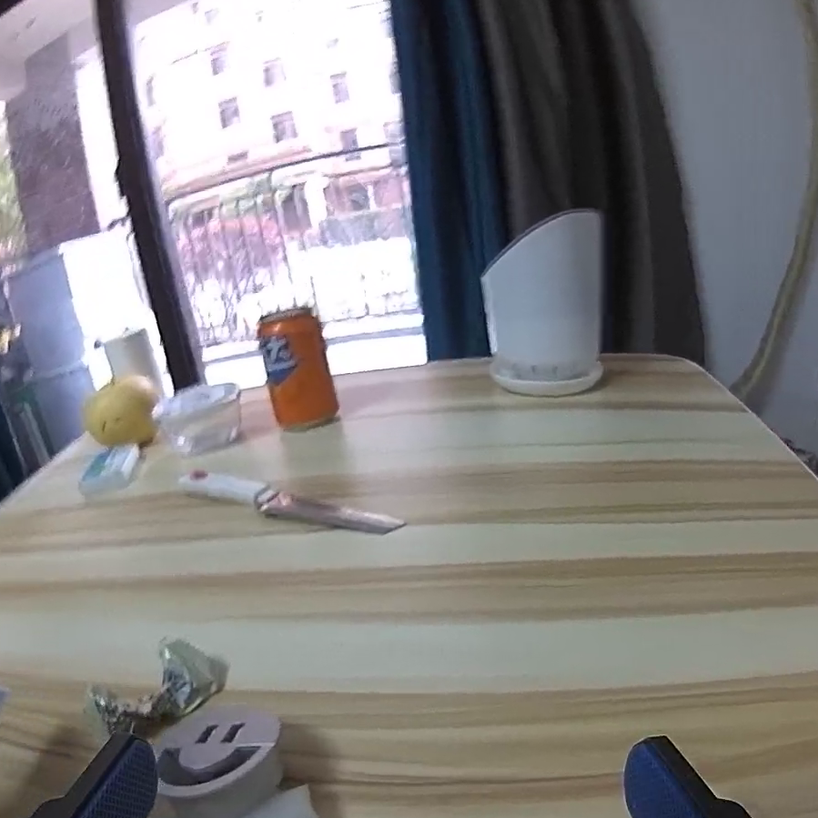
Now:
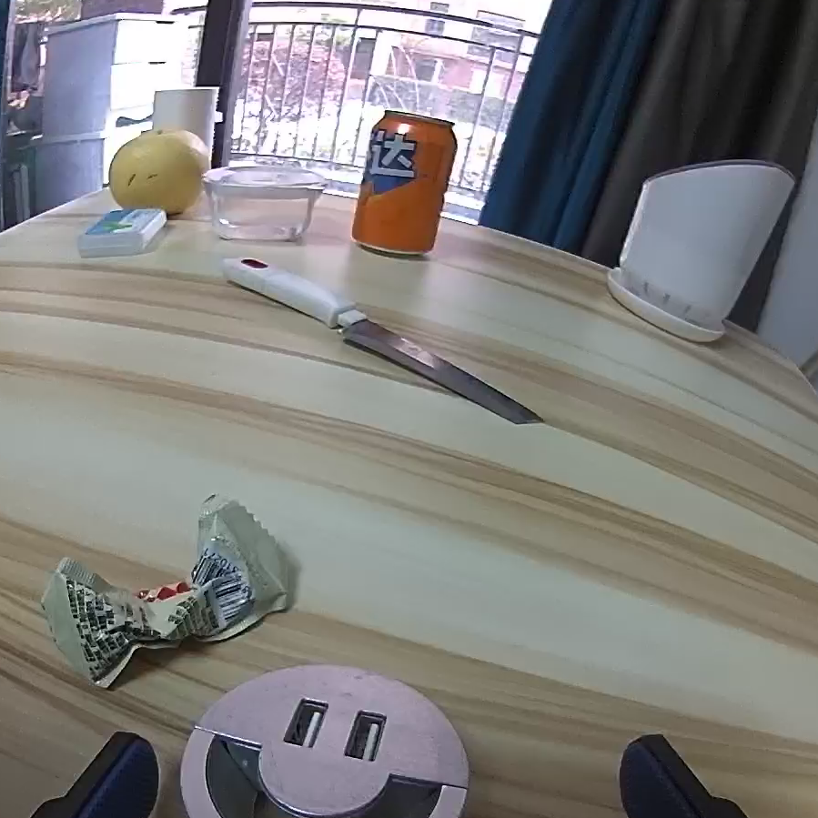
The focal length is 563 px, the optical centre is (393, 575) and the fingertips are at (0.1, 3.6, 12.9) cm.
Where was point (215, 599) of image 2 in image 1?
[175, 692]
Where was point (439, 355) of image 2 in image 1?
[337, 503]
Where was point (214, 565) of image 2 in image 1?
[170, 673]
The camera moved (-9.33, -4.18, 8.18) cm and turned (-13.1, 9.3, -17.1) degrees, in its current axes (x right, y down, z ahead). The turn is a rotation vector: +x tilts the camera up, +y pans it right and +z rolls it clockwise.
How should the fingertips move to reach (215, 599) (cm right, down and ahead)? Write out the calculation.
Same point in image 1: (175, 692)
Lens distortion: too large to triangulate
Depth by eye ≈ 13.9 cm
Right of the camera ≈ -4.6 cm
Down from the camera ≈ 0.6 cm
Offset = (right, down, depth) − fingertips = (-4.6, 0.6, 13.9) − (0.1, 3.6, 12.9) = (-4.7, -3.0, 1.0) cm
If I closed now, would that point be between the fingertips? no
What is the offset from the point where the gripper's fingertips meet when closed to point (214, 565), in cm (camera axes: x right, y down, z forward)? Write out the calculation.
Same point in image 1: (170, 673)
Lens distortion: too large to triangulate
Depth by eye ≈ 13.9 cm
Right of the camera ≈ -4.6 cm
Down from the camera ≈ -0.3 cm
Offset = (right, down, depth) − fingertips = (-4.6, -0.3, 13.9) − (0.1, 3.6, 12.9) = (-4.7, -3.9, 1.0) cm
If I closed now, would that point be between the fingertips? no
